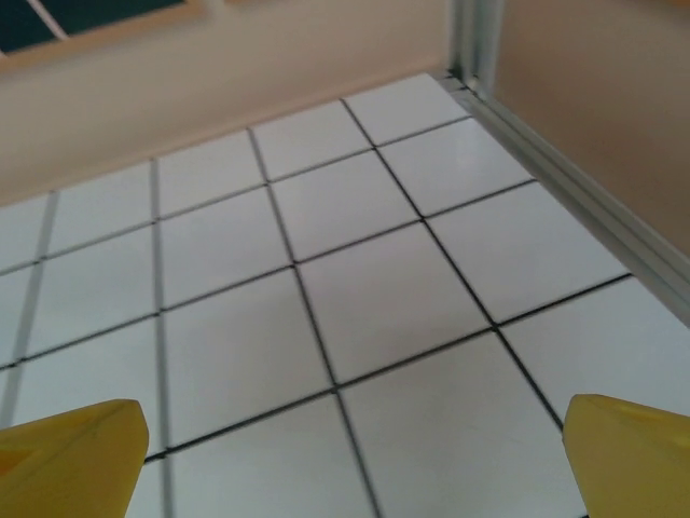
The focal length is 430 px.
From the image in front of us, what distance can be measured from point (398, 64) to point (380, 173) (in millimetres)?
188

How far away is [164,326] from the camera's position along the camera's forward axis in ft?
0.950

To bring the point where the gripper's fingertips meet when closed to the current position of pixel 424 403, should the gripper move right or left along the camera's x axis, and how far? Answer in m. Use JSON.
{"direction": "right", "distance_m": 0.041}

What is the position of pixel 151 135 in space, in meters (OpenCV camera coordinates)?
(-0.199, -0.132, 0.436)

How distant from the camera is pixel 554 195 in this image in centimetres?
31.3

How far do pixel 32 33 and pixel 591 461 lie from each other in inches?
18.46

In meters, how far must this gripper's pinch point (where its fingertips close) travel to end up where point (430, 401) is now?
0.149

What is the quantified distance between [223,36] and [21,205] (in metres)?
0.254

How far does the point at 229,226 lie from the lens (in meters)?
0.344

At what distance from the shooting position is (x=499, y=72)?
45.3cm

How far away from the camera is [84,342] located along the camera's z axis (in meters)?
0.291

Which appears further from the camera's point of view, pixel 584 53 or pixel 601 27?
pixel 584 53

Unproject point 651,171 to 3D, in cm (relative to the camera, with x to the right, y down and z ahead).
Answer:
(22.4, -6.7, 30.8)

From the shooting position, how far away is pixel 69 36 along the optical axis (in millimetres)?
360

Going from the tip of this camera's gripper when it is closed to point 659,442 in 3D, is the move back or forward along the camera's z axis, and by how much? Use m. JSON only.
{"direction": "back", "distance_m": 0.025}

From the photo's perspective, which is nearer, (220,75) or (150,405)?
(150,405)

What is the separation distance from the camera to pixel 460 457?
0.687 feet

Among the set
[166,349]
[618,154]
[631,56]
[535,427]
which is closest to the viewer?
[535,427]

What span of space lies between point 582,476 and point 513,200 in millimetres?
256

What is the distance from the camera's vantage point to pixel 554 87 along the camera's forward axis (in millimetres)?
379

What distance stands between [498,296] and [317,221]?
0.474ft

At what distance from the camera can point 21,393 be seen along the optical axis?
0.894 feet

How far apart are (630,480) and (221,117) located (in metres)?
0.458

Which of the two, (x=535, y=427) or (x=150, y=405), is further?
(x=150, y=405)

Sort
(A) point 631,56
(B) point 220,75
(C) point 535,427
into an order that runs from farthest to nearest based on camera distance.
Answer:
(B) point 220,75, (A) point 631,56, (C) point 535,427

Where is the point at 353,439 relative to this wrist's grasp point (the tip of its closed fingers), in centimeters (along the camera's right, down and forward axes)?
(0.2, 5.8, 13.0)

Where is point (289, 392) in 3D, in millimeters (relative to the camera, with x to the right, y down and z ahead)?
(-32, 74, 245)
